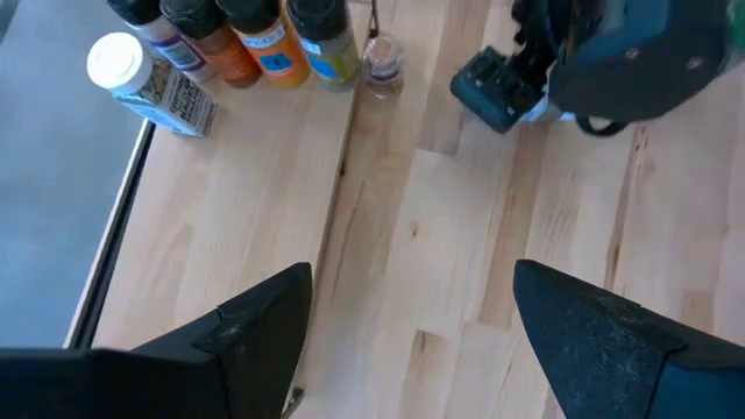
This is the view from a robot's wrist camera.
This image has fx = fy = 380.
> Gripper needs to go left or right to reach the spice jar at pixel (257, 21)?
For the spice jar at pixel (257, 21), it's left.
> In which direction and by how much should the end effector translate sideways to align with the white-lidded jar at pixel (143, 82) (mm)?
About 186 mm left.
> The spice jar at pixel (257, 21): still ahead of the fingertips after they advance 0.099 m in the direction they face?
Yes
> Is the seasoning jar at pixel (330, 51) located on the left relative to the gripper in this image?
Yes
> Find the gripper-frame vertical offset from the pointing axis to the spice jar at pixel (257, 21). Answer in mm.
Move 94 mm up.
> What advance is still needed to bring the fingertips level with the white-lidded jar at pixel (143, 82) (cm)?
Approximately 20.1 cm.
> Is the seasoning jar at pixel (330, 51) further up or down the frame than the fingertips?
In the frame, the seasoning jar at pixel (330, 51) appears further up.
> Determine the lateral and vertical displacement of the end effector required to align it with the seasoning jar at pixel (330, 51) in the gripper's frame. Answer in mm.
Move 48 mm left and 74 mm up.
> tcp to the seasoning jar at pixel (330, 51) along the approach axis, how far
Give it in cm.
23.2 cm.
